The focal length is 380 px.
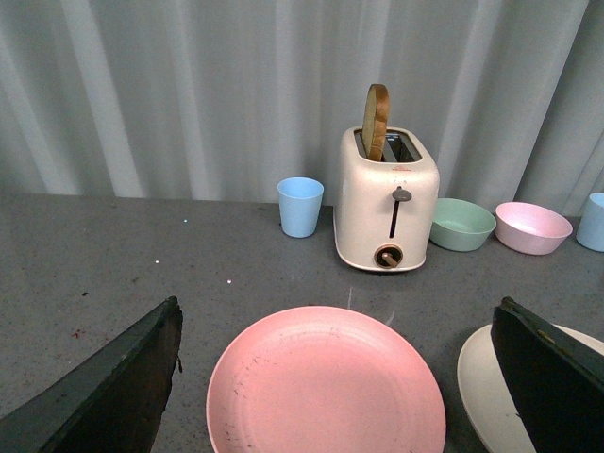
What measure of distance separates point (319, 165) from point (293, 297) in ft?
1.028

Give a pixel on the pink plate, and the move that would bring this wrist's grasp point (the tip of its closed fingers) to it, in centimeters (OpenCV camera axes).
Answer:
[326, 382], offset (1.7, 13.9, 29.7)

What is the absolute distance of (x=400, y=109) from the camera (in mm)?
664

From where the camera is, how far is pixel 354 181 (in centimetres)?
49.5

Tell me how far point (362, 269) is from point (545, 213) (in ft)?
1.185

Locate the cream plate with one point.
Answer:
(481, 378)

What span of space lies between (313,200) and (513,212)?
374mm

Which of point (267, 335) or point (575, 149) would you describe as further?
point (575, 149)

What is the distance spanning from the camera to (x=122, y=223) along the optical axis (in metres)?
0.668

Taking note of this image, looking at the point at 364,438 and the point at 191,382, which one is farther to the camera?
the point at 191,382

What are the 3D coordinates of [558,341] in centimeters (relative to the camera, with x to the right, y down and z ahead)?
(5.4, 2.3, 7.9)

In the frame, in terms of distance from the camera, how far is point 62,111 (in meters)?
0.690

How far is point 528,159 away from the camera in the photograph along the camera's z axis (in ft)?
2.276

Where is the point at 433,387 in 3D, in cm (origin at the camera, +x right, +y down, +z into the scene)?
(12.9, 15.2, 36.7)

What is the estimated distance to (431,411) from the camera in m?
0.352

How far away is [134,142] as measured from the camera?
27.33 inches

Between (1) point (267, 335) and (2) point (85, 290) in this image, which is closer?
(1) point (267, 335)

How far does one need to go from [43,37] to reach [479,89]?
736 mm

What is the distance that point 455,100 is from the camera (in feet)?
2.041
